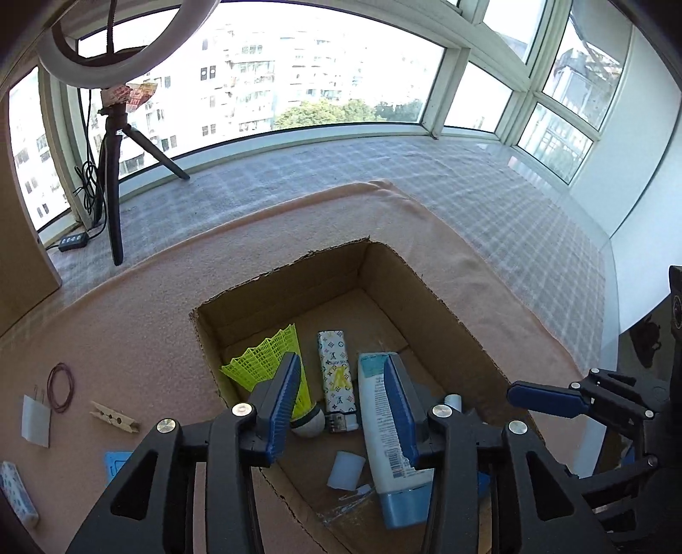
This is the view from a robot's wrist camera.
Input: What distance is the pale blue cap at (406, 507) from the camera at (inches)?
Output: Its depth is about 5.0 in.
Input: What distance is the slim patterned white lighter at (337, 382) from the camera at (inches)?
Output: Its depth is about 7.6 in.
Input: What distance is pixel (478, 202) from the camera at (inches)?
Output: Its depth is about 18.7 in.
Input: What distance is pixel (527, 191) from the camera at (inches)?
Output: Its depth is about 25.0 in.
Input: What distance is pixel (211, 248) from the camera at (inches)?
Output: Its depth is about 10.8 in.
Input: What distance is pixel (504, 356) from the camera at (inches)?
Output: Its depth is about 10.2 in.
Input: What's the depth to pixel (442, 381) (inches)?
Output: It's roughly 8.7 in from the lens.
